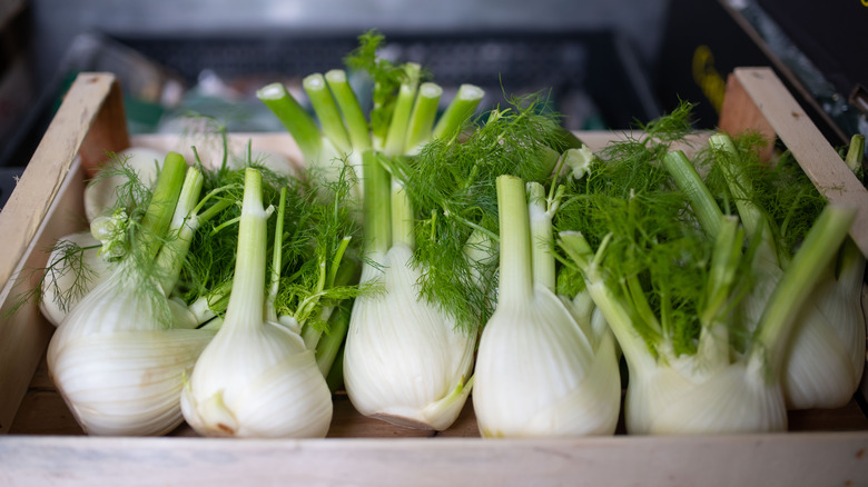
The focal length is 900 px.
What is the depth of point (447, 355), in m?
0.621
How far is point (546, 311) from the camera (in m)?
0.607
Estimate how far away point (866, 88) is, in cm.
74.8
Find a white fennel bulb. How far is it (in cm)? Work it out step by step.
Location: (713, 358)
Edges: (627, 389), (851, 220)
Size in the image = √((851 − 627)² + (389 − 220)²) = 281 px
Physical size ≈ 17.9 cm
Distance = focal length × physical size ÷ size in the image = 900 × 17.9 ÷ 281 = 57.3 cm
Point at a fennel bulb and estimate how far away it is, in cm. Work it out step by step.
Location: (690, 298)
Edges: (614, 151), (761, 429)
Size in the image = √((761 − 614)² + (429 − 151)²) = 314 px
Physical size ≈ 20.2 cm
Distance = focal length × physical size ÷ size in the image = 900 × 20.2 ÷ 314 = 57.9 cm
